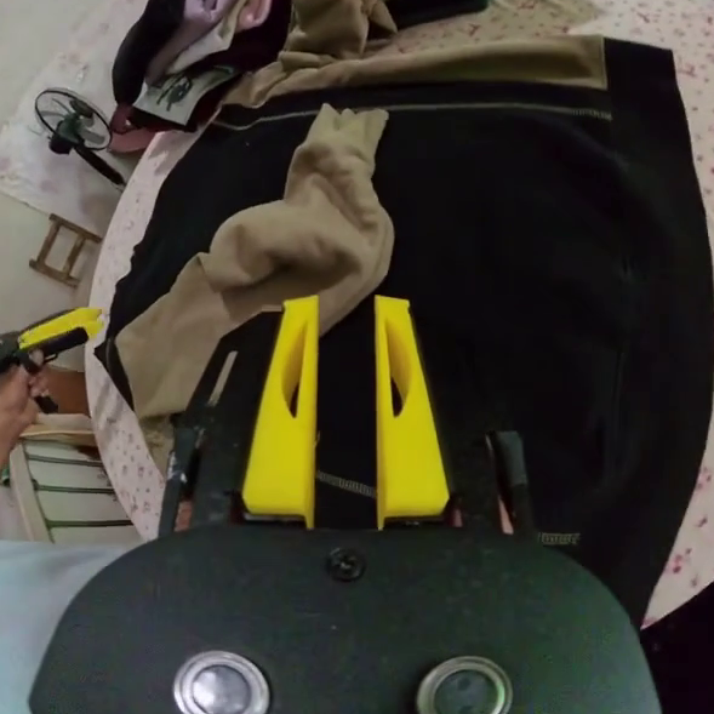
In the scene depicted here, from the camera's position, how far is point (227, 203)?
381 mm

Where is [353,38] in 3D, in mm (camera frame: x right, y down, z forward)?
(1, -402, 308)

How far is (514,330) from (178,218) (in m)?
0.46

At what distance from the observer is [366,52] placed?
33.6cm

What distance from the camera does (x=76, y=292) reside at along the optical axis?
1528 millimetres

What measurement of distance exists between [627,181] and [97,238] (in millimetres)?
2159

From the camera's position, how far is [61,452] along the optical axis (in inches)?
28.81

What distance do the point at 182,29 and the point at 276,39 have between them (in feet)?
0.56

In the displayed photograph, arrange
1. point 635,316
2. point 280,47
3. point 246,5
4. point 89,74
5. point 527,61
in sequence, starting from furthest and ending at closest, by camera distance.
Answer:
1. point 89,74
2. point 280,47
3. point 246,5
4. point 527,61
5. point 635,316

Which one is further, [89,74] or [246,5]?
[89,74]

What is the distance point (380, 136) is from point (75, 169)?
1991mm

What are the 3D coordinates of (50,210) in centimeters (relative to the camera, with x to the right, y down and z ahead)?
(-166.6, -72.3, 123.8)

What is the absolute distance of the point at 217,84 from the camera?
18.84 inches

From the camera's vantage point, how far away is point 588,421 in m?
0.17

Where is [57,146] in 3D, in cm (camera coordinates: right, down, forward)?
(-134.6, -88.3, 93.3)

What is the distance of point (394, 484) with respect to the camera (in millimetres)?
68

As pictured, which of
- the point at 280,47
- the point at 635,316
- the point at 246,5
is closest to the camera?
the point at 635,316

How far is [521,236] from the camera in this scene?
211 millimetres

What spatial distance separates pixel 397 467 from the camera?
0.07m

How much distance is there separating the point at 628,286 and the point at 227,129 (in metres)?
0.57

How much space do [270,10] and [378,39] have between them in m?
0.24

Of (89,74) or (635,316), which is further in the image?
(89,74)
